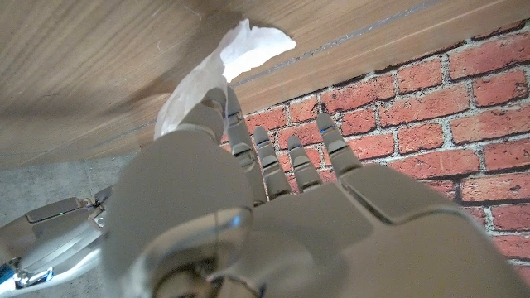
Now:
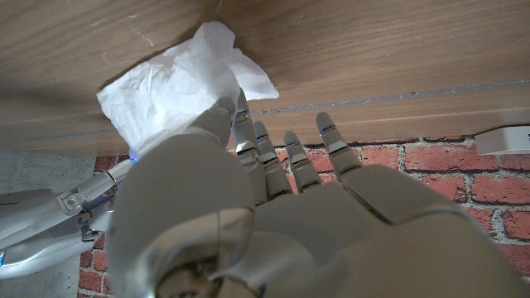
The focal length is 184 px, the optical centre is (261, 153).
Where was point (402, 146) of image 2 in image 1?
[446, 55]
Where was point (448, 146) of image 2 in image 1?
[504, 38]
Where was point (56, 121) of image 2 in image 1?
[114, 123]
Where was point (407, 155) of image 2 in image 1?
[451, 63]
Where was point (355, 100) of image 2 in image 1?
[396, 15]
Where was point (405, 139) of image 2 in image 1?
[448, 45]
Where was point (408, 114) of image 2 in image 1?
[457, 13]
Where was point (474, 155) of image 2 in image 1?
out of view
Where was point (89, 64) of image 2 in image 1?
[145, 57]
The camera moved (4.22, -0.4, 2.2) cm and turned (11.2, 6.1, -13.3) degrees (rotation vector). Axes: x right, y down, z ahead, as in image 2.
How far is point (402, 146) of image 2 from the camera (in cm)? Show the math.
In image 1: (446, 55)
Lens distortion: small, but non-square pixels can throw off triangulation
Depth by eye ≈ 47.2 cm
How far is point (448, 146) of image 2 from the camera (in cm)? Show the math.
In image 1: (504, 38)
Lens distortion: small, but non-square pixels can throw off triangulation
Depth by eye ≈ 44.8 cm
